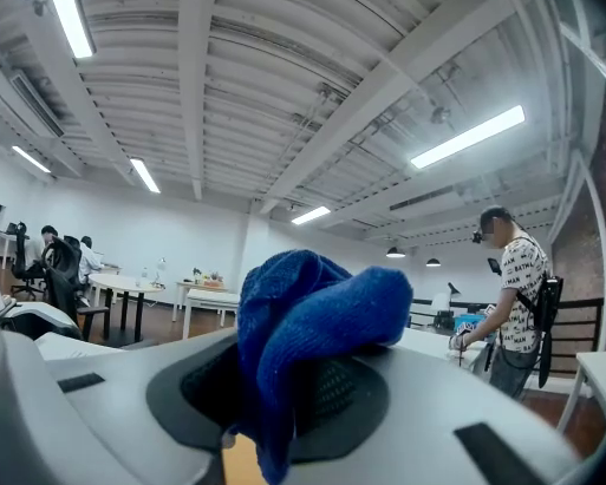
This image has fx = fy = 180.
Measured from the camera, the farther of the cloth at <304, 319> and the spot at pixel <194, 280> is the spot at pixel <194, 280>.
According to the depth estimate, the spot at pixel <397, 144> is 2.08 m from the camera.
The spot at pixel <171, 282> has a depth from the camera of 2.99 m.
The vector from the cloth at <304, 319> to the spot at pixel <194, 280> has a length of 3.67 m.
